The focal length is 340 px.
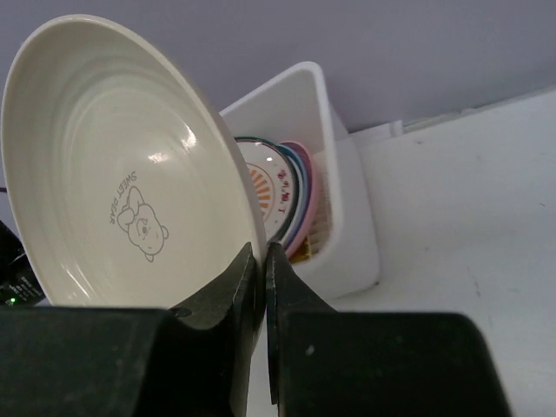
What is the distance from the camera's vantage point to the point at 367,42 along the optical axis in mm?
403

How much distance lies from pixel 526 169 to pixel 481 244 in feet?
0.326

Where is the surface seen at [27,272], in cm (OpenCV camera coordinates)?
(-28.2, 6.6, 37.8)

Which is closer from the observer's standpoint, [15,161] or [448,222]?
[15,161]

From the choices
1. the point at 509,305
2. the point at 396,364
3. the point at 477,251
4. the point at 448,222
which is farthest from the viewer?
the point at 448,222

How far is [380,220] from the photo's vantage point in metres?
0.459

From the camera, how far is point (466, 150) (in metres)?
0.428

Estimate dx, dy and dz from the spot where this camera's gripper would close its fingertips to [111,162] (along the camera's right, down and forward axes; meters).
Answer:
(-0.090, -0.047, 0.047)

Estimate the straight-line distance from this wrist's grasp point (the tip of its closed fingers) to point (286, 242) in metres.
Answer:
0.261

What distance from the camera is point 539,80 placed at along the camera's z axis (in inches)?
16.23

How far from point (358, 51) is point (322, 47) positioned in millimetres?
44

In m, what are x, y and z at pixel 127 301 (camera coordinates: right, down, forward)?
(-0.093, 0.054, 0.208)

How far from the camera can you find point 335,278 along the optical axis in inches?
13.37

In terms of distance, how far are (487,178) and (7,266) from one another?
559mm

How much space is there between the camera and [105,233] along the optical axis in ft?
0.688

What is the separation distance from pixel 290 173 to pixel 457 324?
40.5 cm

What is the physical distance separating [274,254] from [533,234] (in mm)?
346

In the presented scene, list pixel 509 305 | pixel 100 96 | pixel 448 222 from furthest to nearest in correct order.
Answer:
1. pixel 448 222
2. pixel 509 305
3. pixel 100 96

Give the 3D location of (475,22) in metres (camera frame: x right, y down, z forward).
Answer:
(0.214, -0.208, 0.364)

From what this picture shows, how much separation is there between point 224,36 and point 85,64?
284 millimetres

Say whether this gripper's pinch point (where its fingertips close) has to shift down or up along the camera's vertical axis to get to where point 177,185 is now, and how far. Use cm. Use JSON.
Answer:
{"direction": "up", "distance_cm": 3.1}

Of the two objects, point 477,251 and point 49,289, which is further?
point 477,251

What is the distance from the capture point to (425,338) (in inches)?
1.27

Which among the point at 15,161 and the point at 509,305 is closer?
the point at 15,161

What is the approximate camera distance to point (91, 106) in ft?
0.625

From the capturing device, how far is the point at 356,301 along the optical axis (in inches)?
16.96

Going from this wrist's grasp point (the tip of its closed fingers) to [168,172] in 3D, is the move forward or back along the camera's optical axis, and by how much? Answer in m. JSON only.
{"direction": "forward", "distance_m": 0.028}
